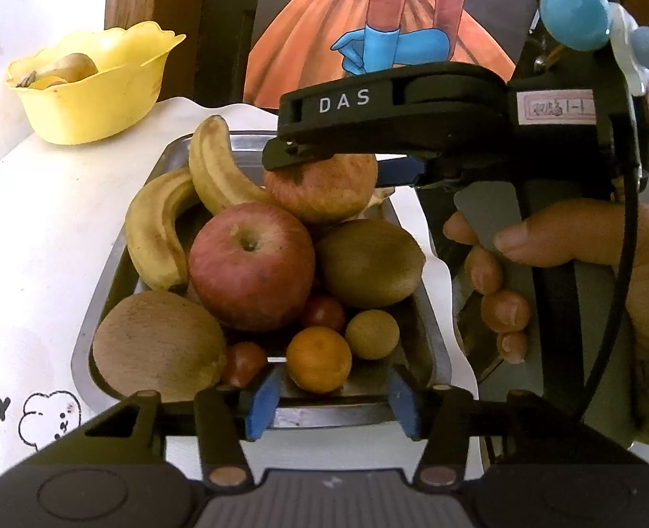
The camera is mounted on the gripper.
* **farthest of the red apple at pixel (251, 271) and the white covered table at pixel (42, 220):** The white covered table
* **distance from the small orange at pixel (319, 359) to the white covered table at pixel (42, 220):** 25.3 cm
* **true distance the orange skirt at pixel (318, 31) to the red apple at pixel (251, 271):** 62.1 cm
* **depth to pixel (38, 405):** 13.2 cm
* **the orange skirt at pixel (318, 31) z-depth:** 58.8 cm
